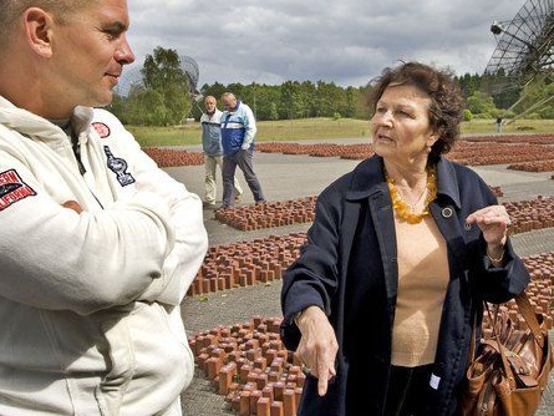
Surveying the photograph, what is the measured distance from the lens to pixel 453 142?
9.33 ft

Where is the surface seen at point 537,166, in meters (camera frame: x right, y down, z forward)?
(9.55, -1.52, 20.41)

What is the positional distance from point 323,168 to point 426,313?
63.7ft

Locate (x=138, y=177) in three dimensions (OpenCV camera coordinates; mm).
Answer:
(-437, -98, 1851)

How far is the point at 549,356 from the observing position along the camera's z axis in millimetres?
2552

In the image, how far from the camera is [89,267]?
4.18 ft

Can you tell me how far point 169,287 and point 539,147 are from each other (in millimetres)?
30878

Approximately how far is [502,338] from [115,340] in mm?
1926

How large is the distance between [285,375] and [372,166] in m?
2.69

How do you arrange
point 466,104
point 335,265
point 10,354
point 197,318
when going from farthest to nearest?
1. point 197,318
2. point 466,104
3. point 335,265
4. point 10,354

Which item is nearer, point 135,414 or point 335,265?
point 135,414

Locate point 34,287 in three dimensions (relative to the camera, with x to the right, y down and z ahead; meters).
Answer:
(-0.52, 0.17, 1.27)

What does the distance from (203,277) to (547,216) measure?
723 centimetres

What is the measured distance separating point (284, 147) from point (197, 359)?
26529 mm

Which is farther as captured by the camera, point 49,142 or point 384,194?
point 384,194

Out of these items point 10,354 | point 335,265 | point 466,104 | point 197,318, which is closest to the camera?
point 10,354

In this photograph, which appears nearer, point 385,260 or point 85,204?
point 85,204

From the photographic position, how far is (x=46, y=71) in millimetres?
1467

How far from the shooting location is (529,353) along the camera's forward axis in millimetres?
2531

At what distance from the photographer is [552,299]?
6.34 metres

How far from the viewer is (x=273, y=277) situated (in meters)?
8.03

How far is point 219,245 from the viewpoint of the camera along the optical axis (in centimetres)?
968

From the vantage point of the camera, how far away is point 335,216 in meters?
2.59
